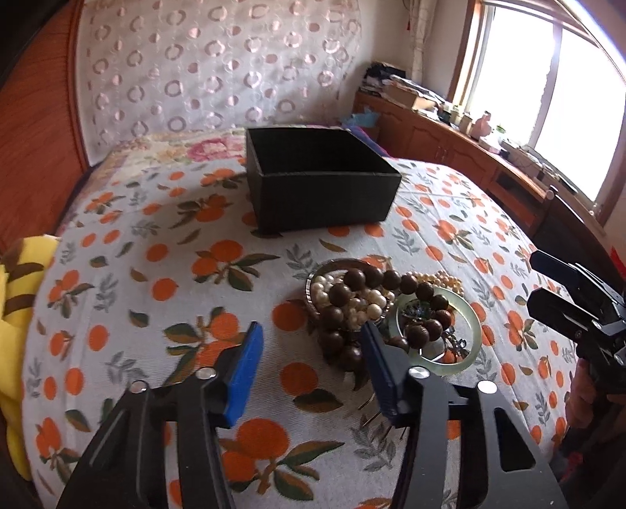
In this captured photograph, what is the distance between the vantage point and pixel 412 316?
0.149 meters

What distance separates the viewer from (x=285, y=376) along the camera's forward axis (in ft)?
0.418

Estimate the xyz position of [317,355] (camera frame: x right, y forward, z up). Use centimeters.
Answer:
(0.3, 13.9, -5.4)

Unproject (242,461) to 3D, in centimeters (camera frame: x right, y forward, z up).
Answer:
(-3.6, 9.1, -10.0)

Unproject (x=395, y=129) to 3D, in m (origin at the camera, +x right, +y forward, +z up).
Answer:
(0.639, 1.570, 1.059)

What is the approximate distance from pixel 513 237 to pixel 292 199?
0.356m

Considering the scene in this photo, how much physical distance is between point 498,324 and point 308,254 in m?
0.189

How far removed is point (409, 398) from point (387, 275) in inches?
3.69

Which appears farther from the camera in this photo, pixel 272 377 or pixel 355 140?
pixel 355 140

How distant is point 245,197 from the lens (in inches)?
9.26

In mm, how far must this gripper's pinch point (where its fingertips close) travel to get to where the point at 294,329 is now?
22

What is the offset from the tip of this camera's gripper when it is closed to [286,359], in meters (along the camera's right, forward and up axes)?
(-0.015, 0.004, -0.020)

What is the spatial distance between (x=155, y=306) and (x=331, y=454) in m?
0.146

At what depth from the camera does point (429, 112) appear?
134.7cm

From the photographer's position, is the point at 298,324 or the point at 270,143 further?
the point at 270,143

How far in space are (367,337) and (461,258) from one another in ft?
0.620

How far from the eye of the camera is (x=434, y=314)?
140 millimetres

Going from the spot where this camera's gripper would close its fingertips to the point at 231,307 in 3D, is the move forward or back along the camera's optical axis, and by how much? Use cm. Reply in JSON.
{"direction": "forward", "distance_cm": 2.2}

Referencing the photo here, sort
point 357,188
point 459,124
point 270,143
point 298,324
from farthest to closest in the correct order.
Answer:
point 459,124, point 270,143, point 357,188, point 298,324

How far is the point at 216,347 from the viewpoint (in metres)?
0.132

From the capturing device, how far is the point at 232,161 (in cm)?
29.0

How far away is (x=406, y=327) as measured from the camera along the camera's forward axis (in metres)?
0.140

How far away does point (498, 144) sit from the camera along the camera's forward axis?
1031 millimetres

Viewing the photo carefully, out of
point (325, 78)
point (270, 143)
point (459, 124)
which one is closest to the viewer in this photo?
point (270, 143)

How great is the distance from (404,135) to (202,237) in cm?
180.1

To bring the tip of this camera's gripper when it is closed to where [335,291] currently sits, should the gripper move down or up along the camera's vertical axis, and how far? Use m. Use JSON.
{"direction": "up", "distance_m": 0.021}

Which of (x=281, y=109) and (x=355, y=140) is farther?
(x=281, y=109)
